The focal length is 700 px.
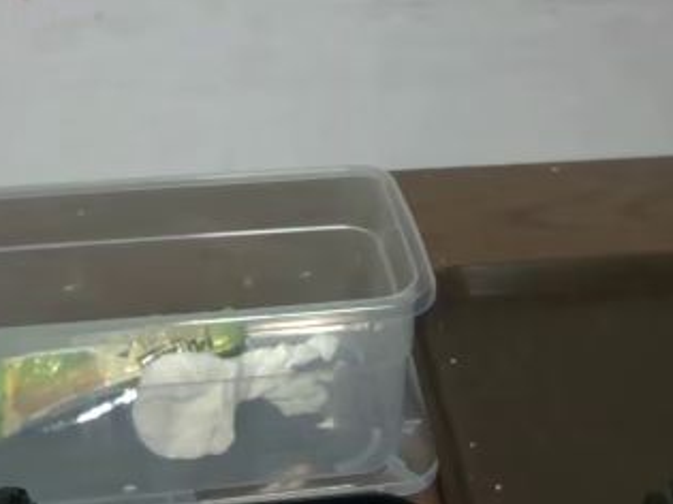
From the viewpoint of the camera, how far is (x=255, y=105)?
591 mm

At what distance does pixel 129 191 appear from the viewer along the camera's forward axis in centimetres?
36.1

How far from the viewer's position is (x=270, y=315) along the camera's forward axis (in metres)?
0.25

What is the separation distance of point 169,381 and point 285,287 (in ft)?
0.46

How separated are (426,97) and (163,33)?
22.1 cm

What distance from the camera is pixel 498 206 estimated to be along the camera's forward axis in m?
0.56

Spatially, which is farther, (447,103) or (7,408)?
(447,103)

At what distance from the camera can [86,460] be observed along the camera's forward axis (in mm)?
286

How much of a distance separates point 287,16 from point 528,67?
206 mm

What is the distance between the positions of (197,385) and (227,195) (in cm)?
12.7

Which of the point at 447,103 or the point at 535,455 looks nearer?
the point at 535,455

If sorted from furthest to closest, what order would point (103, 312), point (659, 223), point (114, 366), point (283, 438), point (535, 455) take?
point (659, 223)
point (103, 312)
point (535, 455)
point (283, 438)
point (114, 366)

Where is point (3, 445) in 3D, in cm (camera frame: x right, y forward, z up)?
(-13.5, 27.7, -7.8)

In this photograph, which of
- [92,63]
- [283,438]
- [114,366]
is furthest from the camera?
[92,63]

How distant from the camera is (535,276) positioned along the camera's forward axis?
443mm

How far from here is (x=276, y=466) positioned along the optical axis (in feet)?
0.97

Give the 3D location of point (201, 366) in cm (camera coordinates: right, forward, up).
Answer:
(-5.2, 26.5, -4.4)

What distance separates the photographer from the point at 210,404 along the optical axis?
0.904 feet

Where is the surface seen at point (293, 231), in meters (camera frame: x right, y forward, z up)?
(-0.023, 0.379, 0.011)

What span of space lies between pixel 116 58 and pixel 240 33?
0.336ft

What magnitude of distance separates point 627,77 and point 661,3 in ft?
0.21

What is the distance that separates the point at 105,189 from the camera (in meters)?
0.36

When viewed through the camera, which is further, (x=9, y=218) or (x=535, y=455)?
(x=9, y=218)
